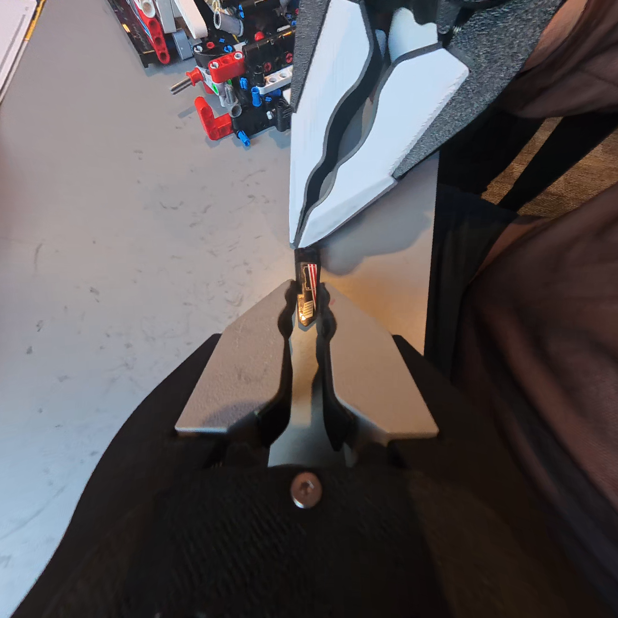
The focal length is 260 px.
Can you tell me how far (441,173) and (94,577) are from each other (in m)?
0.963

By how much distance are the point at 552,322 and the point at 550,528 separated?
0.408 feet

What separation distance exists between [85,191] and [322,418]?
19.9cm

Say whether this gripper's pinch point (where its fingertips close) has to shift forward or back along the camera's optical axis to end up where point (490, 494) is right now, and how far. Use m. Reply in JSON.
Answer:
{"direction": "back", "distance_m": 0.100}

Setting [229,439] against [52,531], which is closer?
[229,439]

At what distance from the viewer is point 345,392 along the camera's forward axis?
73mm

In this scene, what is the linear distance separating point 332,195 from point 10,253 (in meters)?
0.187

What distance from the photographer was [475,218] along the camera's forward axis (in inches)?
10.88

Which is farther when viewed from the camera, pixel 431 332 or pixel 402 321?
pixel 431 332

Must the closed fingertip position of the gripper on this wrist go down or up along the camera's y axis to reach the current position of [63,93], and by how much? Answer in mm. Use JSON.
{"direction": "up", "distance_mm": 133}

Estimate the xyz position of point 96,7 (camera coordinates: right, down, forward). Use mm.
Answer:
(-162, -230, 198)

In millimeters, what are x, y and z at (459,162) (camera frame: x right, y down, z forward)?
(422, -412, 728)

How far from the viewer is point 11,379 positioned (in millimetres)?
134

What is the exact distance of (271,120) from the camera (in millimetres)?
174

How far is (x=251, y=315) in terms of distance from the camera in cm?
10.5

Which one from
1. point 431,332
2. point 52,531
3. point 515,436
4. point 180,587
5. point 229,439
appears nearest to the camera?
point 180,587

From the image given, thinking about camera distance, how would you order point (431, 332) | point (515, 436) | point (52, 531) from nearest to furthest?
point (52, 531) < point (515, 436) < point (431, 332)

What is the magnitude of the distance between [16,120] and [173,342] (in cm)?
18.7

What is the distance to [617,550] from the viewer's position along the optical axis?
5.04 inches

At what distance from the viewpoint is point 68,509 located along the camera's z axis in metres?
0.122

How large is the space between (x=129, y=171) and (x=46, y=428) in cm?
15.4

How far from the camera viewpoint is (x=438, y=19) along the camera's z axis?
90 mm

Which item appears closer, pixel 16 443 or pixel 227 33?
pixel 16 443

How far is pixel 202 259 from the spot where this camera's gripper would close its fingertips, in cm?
6.6

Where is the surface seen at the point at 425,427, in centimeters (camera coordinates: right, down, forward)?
(2.9, 3.0, 6.5)

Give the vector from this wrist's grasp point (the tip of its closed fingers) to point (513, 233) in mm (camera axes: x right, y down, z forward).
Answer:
(212, -63, 116)

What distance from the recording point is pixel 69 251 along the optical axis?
152 mm
